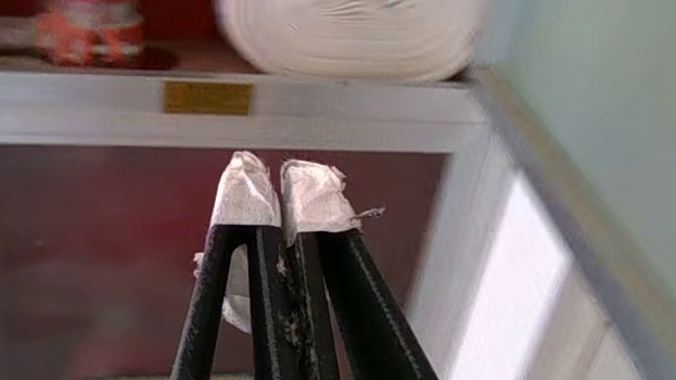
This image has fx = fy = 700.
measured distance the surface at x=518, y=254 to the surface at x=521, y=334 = 0.088 m.
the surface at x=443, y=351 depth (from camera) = 0.943 m.
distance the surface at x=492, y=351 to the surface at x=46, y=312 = 0.525 m.
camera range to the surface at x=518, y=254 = 0.814 m.
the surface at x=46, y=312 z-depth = 0.759 m.
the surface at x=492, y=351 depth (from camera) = 0.868 m.
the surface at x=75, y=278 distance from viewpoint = 0.746 m.
